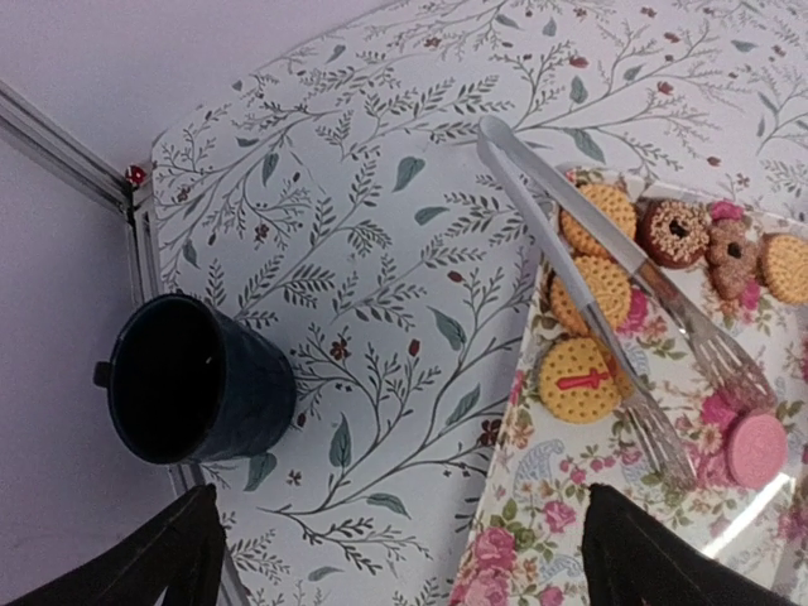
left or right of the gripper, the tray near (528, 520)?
Right, no doubt.
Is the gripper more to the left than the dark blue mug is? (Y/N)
N
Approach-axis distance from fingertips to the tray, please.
7.4 centimeters from the fingertips.
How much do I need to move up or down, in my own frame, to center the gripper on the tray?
11.5 centimeters down in the tool frame.
